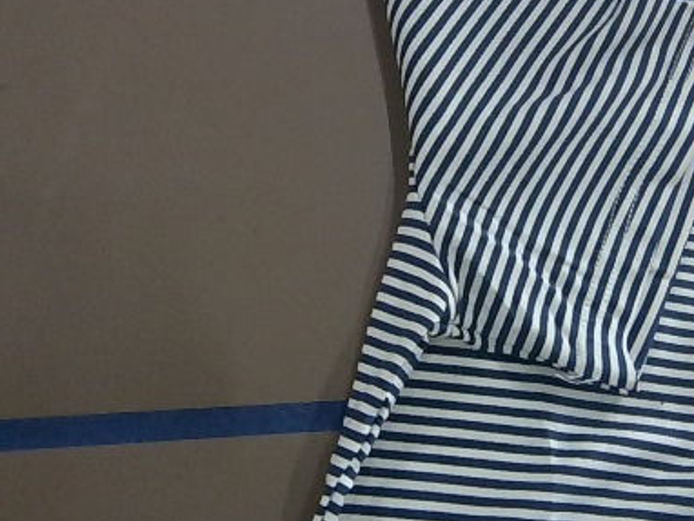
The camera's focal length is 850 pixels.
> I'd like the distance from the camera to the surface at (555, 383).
Depth: 0.294 meters.
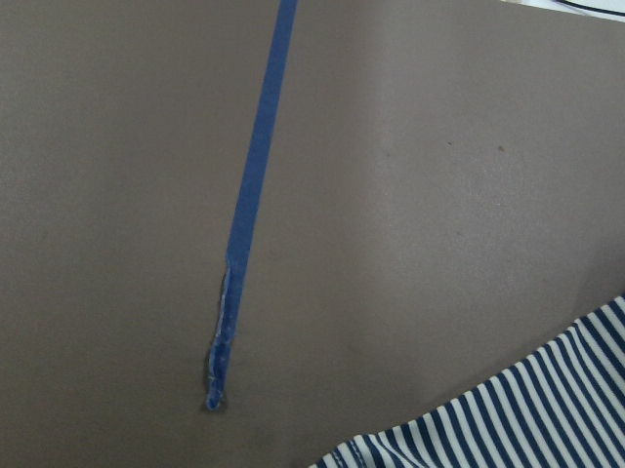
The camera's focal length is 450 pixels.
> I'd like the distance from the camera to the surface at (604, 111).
Depth: 0.251 meters.
